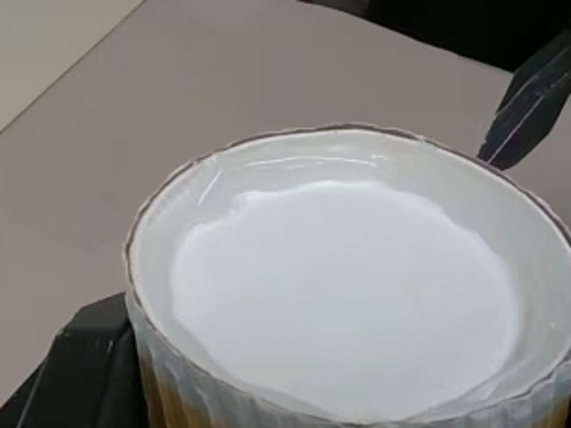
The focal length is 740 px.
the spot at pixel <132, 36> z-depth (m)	0.530
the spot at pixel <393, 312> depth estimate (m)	0.085
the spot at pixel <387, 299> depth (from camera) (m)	0.087
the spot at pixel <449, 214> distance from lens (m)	0.100
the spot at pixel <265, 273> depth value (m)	0.088
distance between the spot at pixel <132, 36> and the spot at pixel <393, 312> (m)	0.481
